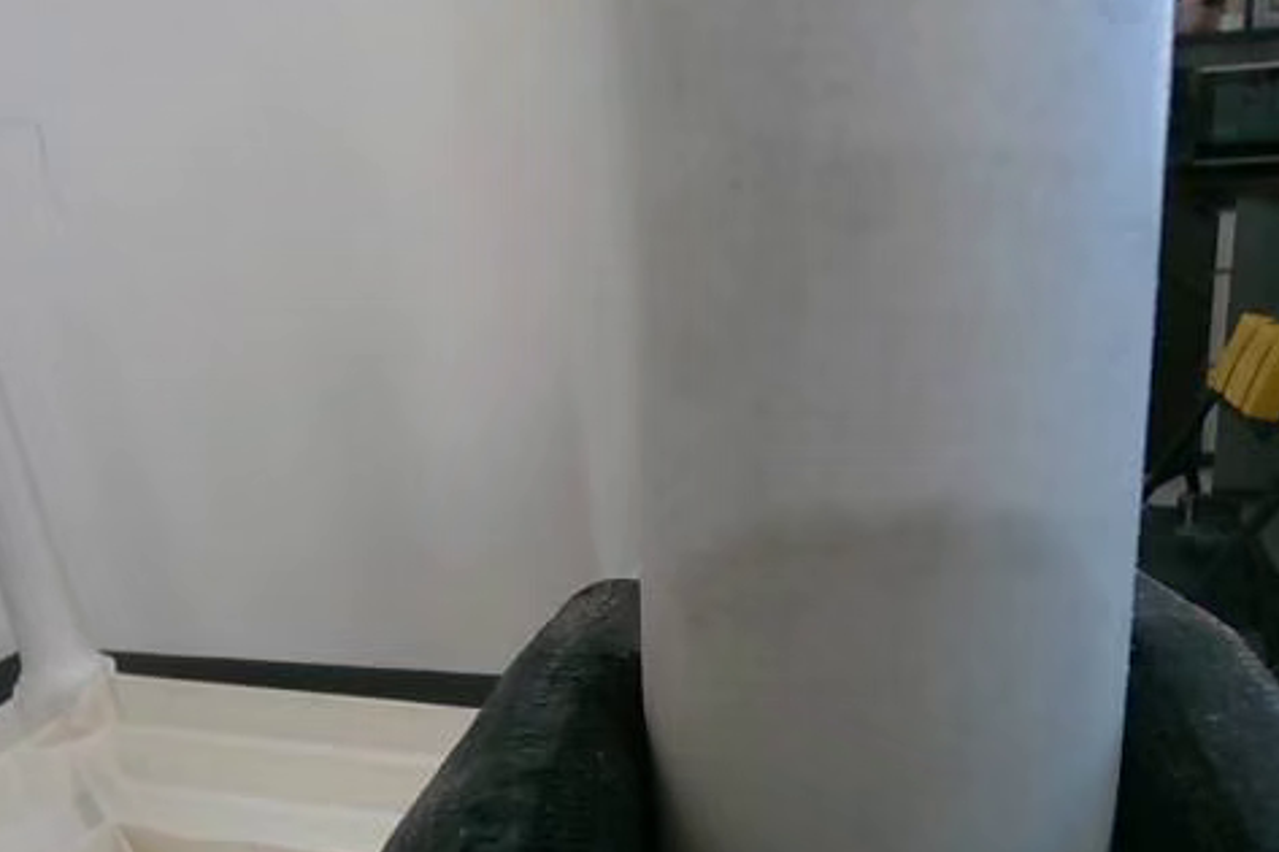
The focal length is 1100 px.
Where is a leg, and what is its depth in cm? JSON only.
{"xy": [888, 523], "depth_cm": 5.8}
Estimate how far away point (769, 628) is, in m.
0.060
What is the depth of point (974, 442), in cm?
5.8
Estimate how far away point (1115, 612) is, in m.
0.063
